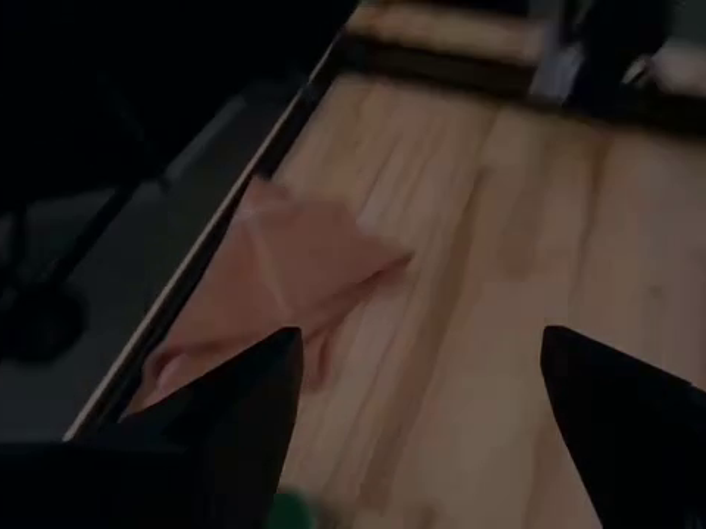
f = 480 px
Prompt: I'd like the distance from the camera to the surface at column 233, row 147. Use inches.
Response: 73.4 inches

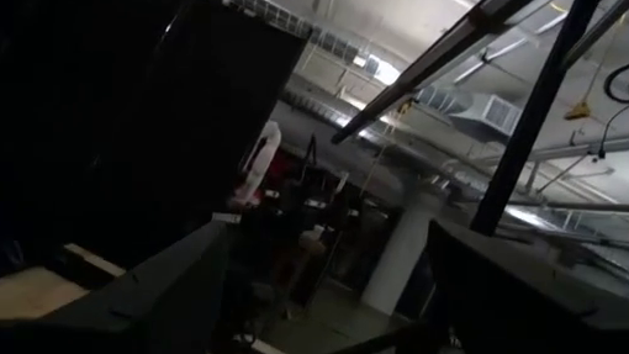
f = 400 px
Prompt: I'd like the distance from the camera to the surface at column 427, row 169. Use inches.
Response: 219.2 inches

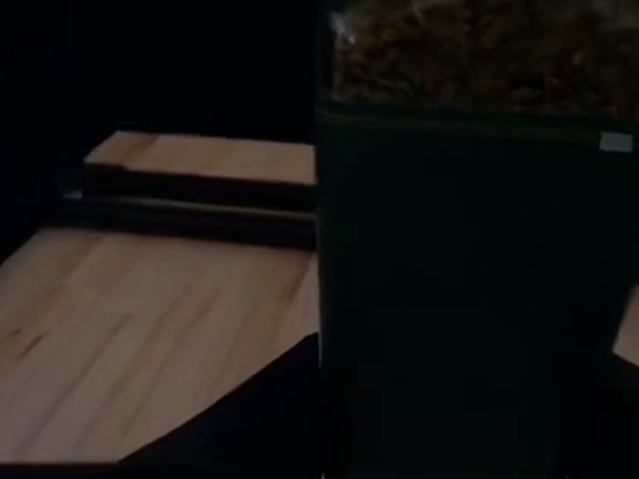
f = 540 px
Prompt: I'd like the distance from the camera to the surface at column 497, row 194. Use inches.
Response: 2.4 inches

